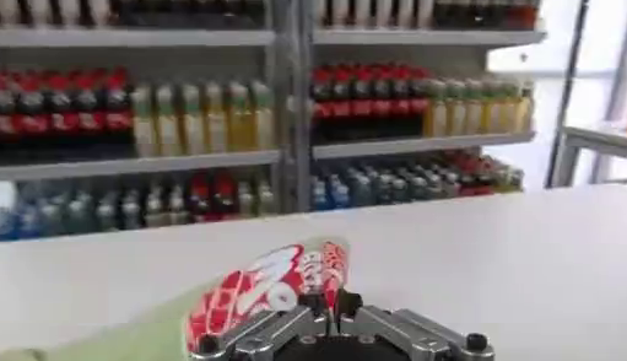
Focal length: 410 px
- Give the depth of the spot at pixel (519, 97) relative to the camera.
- 59.6 inches
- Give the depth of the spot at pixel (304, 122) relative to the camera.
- 46.9 inches
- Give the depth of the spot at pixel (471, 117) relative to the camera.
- 58.3 inches
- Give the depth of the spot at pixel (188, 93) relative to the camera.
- 48.2 inches
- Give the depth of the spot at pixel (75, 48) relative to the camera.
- 52.5 inches
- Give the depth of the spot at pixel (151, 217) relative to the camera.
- 49.1 inches
